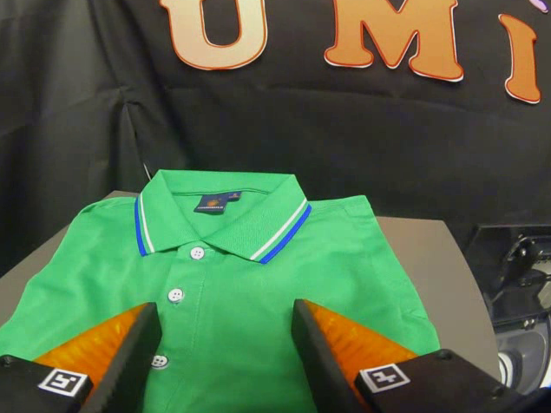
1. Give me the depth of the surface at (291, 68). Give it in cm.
About 67.7 centimeters
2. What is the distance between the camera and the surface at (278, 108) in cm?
About 75.4 centimeters
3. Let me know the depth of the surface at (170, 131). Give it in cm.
About 90.1 centimeters
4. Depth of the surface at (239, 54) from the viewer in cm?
About 68.1 centimeters
